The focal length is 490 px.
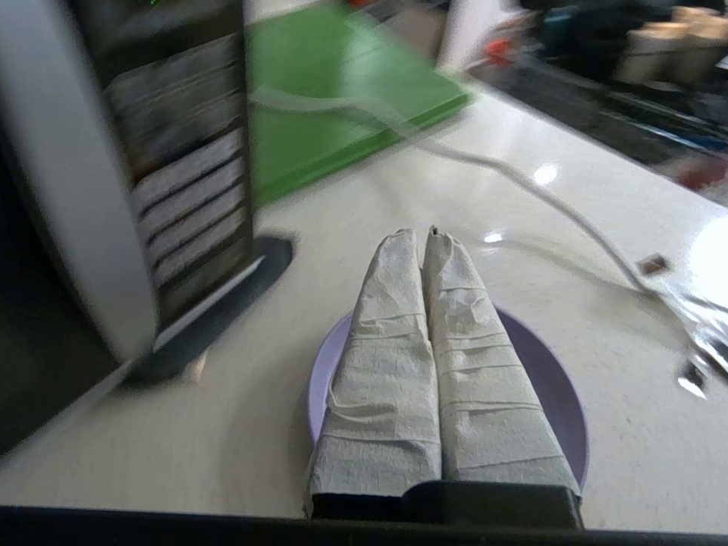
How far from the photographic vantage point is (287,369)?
0.377 metres

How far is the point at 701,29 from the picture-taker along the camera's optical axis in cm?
91.1

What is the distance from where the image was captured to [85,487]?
306 millimetres

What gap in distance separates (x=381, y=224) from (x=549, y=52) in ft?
2.786

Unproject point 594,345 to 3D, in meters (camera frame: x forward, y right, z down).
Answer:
(0.422, 0.200, 0.063)

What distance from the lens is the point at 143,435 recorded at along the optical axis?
0.332 meters

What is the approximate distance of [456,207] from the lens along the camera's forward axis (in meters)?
0.507

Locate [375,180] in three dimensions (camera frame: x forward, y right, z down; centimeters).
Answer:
(52.1, 1.3, -9.8)

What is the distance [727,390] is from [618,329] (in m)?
0.100

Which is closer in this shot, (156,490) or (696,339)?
(156,490)

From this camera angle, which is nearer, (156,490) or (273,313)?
(156,490)

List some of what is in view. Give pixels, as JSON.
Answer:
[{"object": "green board", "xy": [313, 61]}, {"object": "white cable", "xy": [565, 204]}]

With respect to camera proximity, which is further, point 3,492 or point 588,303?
point 588,303

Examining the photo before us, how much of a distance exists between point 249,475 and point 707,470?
1.109 ft

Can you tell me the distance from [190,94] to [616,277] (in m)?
0.419

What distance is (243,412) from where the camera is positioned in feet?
1.150

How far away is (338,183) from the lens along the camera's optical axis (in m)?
0.513

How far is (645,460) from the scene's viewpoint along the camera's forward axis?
0.363 metres
